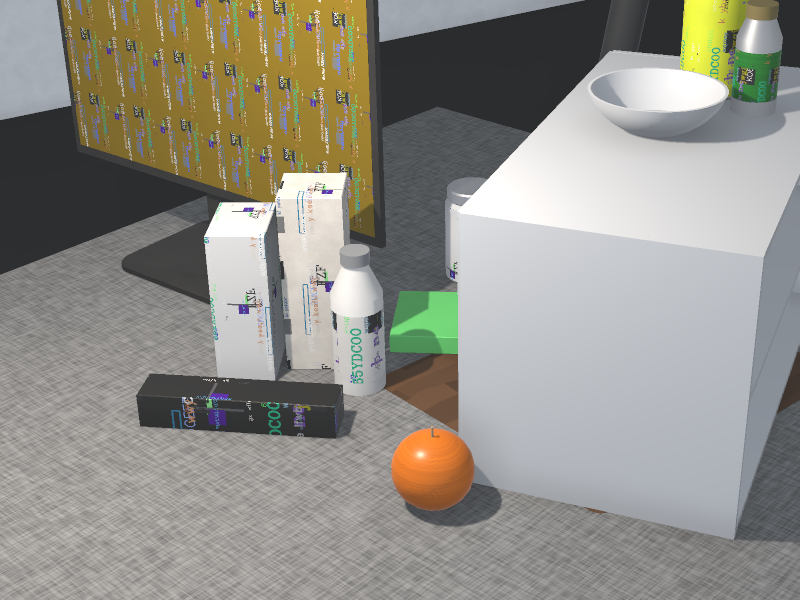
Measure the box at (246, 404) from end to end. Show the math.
Actual span ≈ 20.6 cm
Opposite edges: (136, 398), (343, 411)
Span in pixels = √((343 − 136)² + (411 − 398)²) = 207 px
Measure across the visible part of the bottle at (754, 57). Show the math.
Actual span ≈ 4.2 cm
Opposite edges: (735, 56), (780, 60)
Span in pixels = √((780 − 735)² + (60 − 56)²) = 45 px
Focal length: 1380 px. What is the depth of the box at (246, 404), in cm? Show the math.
Distance = focal length × actual span ÷ span in pixels = 1380 × 20.6 ÷ 207 = 137.3 cm
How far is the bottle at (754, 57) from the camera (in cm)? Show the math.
Distance = focal length × actual span ÷ span in pixels = 1380 × 4.2 ÷ 45 = 128.8 cm
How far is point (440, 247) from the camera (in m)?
1.739
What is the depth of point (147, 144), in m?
1.705
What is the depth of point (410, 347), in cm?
149.6
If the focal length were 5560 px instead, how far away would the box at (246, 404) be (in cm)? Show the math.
Distance = focal length × actual span ÷ span in pixels = 5560 × 20.6 ÷ 207 = 553.3 cm
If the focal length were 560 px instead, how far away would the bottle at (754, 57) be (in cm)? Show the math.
Distance = focal length × actual span ÷ span in pixels = 560 × 4.2 ÷ 45 = 52.3 cm
